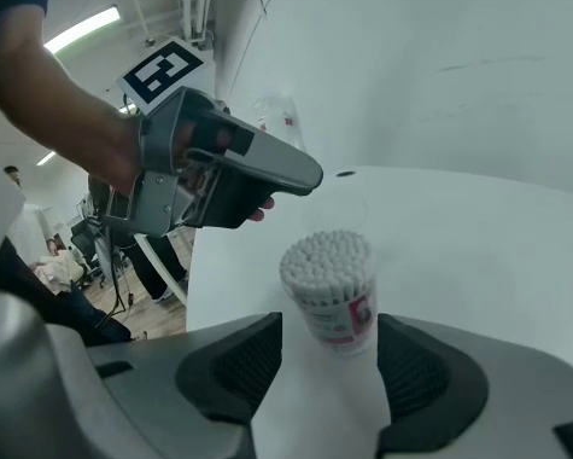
What's the depth of the point at (257, 68) in this frame in centimeters? Format: JSON
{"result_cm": 157}
how far away is the point at (217, 292) from the camera in this shot
[centimeters] Format: JSON
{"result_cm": 24}
How far back from the lens is the point at (415, 231) in centimeters? Format: JSON
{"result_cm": 21}
Would you say the point at (243, 76) lies more than 86 centimetres from where the camera is? Format: JSON
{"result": true}
